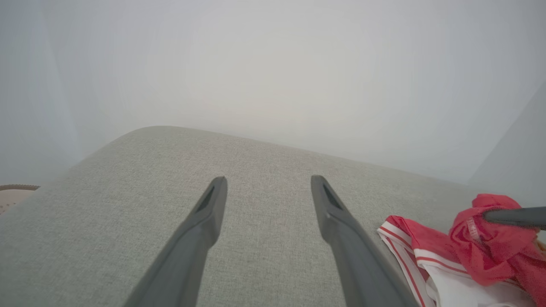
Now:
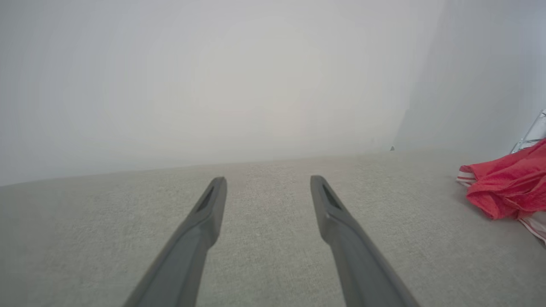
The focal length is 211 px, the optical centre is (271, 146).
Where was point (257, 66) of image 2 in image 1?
[360, 83]
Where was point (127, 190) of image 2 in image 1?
[261, 149]
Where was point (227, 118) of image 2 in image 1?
[324, 118]
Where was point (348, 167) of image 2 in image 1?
[421, 180]
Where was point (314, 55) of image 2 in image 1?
[412, 82]
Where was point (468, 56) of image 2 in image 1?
out of view
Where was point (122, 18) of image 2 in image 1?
[276, 33]
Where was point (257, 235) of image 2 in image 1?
[349, 197]
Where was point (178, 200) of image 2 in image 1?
[295, 163]
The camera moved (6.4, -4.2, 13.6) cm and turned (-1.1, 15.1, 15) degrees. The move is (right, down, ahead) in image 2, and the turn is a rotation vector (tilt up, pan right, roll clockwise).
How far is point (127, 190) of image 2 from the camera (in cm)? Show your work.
Match in image 1: (261, 149)
Lens distortion: small
Without the rotation = (261, 149) rotated by (1.1, -15.1, -15) degrees = (205, 155)
Disparity in x = 205 - 127 = 78 px
Pixels from centre = 205 - 271 = -66 px
Depth = (focal length × move right - pixels from centre × move ahead) / disparity = (211 × 6.4 - (-66) × 13.6) / 78 = (1350.4 - (-897.6)) / 78 = 2248 / 78 = 28.8 cm
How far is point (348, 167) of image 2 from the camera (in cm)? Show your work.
Match in image 1: (421, 180)
Lens distortion: small
Without the rotation = (421, 180) rotated by (1.1, -15.1, -15) degrees = (352, 144)
Disparity in y = 144 - 167 = -23 px
Pixels from centre = 144 - 146 = -2 px
Depth = (focal length × move down - pixels from centre × move ahead) / disparity = (211 × (-4.2) - (-2) × 13.6) / (-23) = (-886.2 - (-27.2)) / (-23) = -859 / (-23) = 37.3 cm
